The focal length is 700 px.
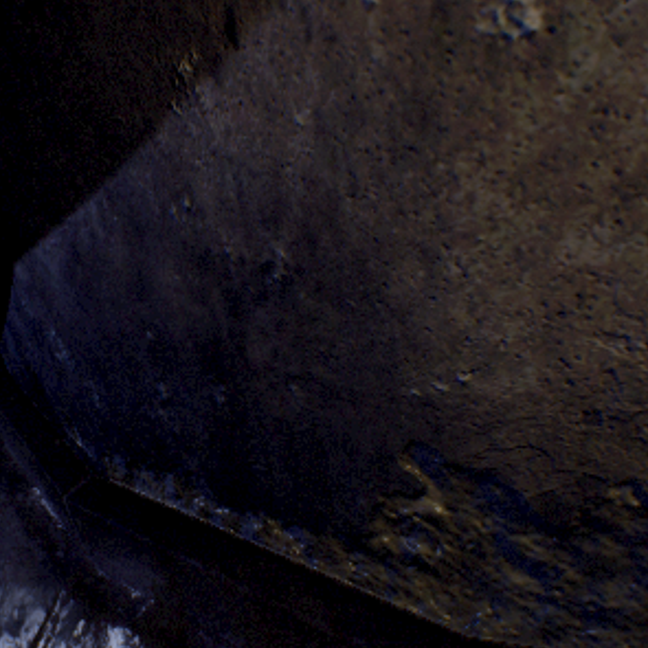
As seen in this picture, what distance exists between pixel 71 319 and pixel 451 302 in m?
0.84

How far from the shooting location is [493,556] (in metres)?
1.11

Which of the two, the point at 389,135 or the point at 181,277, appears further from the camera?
the point at 181,277

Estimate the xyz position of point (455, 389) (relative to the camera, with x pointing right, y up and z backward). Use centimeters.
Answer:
(16, -9, -98)

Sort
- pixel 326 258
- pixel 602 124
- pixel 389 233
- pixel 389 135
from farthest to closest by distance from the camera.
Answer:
pixel 326 258
pixel 389 233
pixel 389 135
pixel 602 124

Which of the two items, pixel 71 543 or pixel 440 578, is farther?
pixel 71 543

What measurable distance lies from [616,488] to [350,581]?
522 mm

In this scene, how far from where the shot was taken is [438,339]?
96cm

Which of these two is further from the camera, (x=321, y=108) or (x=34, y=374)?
(x=34, y=374)

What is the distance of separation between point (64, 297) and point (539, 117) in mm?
959

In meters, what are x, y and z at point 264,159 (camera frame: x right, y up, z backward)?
(-0.09, 0.22, -0.96)

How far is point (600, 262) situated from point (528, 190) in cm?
12

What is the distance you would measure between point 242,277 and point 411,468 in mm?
386

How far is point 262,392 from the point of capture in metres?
1.19

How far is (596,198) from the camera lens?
32.6 inches

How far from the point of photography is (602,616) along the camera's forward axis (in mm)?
1120

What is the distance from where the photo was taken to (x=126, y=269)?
4.03ft

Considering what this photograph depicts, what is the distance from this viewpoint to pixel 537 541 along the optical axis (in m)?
1.08

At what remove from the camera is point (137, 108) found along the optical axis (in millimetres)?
1034

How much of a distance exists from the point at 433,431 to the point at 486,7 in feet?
1.76

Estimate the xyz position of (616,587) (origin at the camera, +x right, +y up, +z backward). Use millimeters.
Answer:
(404, -383, -1087)

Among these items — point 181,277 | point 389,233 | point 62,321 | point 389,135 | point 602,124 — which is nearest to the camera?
point 602,124

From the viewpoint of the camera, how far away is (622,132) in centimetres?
79
